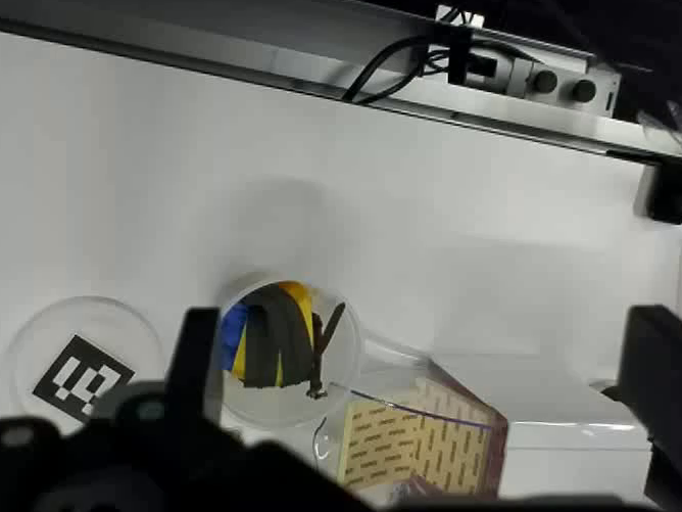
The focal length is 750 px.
From the viewpoint of this photo, the spot at pixel x=237, y=228 is fifty-seven centimetres away.
Going straight from the spot at pixel x=46, y=3 to the spot at pixel x=78, y=43 covers three centimetres.
Checking the spot at pixel x=356, y=109 against the spot at pixel x=30, y=39, the one with less depth is the spot at pixel x=30, y=39.
From the viewpoint of this photo, the spot at pixel x=46, y=3 is fifty centimetres away.
The spot at pixel x=30, y=39 lies at a distance from the spot at pixel x=251, y=256 of about twenty-two centimetres.
